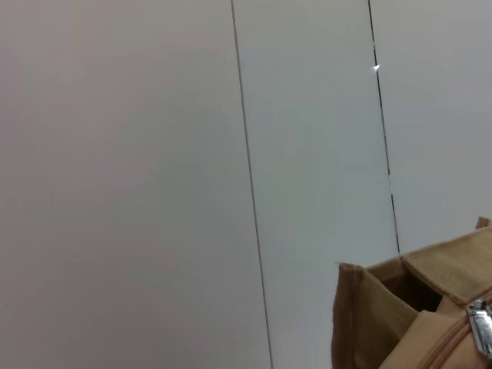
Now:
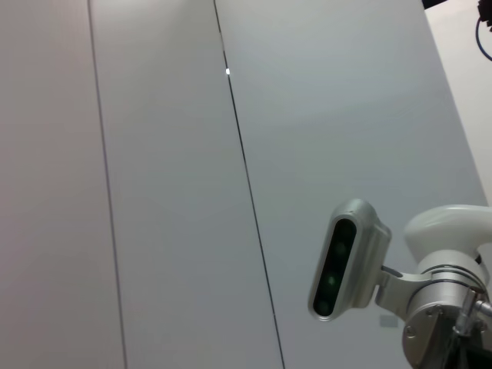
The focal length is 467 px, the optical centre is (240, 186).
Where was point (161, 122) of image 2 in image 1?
out of view
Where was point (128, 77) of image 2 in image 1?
out of view
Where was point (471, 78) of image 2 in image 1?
out of view
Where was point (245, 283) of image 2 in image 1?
[367, 128]
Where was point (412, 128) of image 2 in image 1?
out of view
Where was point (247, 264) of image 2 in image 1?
[370, 111]
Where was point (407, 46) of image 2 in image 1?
out of view
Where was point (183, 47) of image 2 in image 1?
out of view
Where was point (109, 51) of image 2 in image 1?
out of view
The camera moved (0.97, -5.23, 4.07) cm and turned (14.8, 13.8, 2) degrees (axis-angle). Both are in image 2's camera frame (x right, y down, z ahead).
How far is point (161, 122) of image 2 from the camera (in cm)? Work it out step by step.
Same point in image 1: out of view, so can't triangulate
Depth ≈ 70.9 cm
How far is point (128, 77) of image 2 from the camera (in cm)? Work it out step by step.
Same point in image 1: out of view, so can't triangulate
Depth ≈ 67.4 cm
